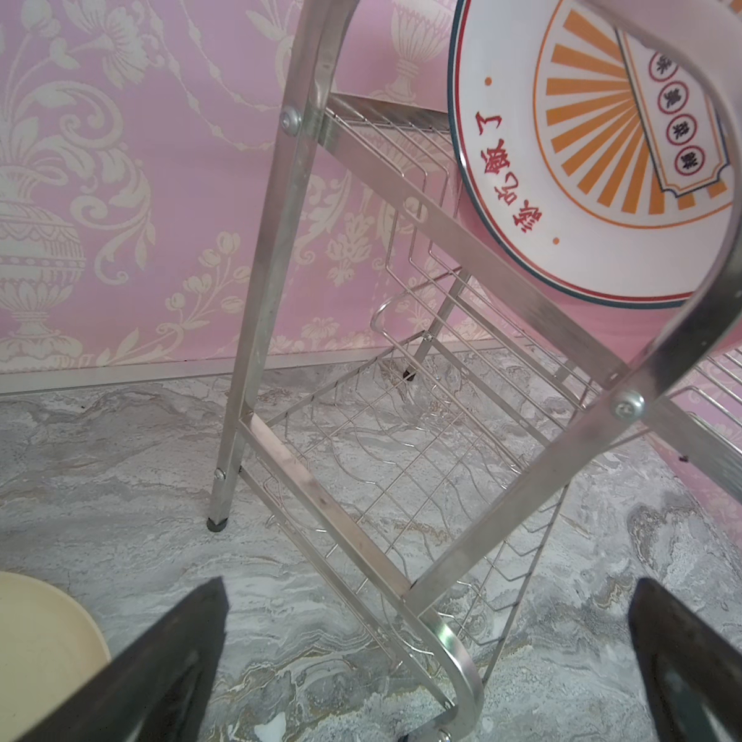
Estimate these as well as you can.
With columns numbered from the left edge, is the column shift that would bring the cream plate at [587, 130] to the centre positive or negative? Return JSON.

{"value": "negative"}

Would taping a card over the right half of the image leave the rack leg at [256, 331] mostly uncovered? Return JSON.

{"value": "yes"}

